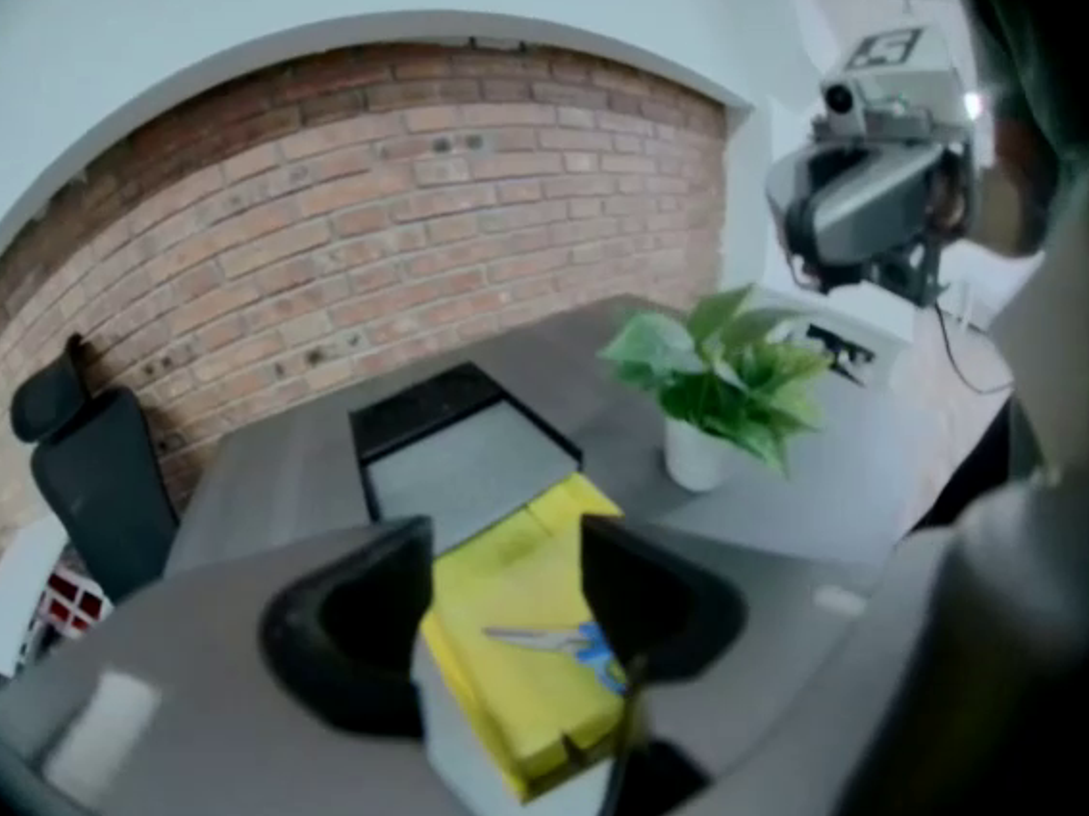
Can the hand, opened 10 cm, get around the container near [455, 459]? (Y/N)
N
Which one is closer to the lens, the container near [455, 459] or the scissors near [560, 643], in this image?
Measured from the camera, the closer of the container near [455, 459] and the scissors near [560, 643] is the scissors.
